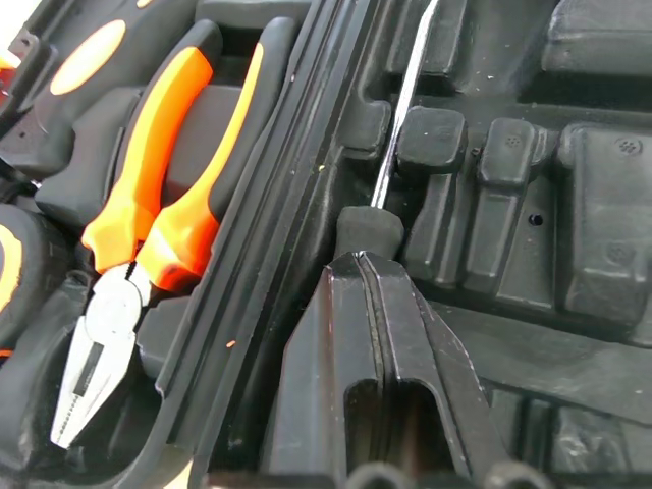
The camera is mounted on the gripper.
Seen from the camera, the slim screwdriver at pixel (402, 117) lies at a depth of 12.2 cm.
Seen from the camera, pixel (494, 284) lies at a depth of 10.0 cm.
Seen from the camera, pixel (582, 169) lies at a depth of 10.0 cm.
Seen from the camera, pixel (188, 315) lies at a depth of 10.2 cm.
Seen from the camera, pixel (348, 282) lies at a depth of 8.0 cm.
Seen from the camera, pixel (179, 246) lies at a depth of 11.4 cm.
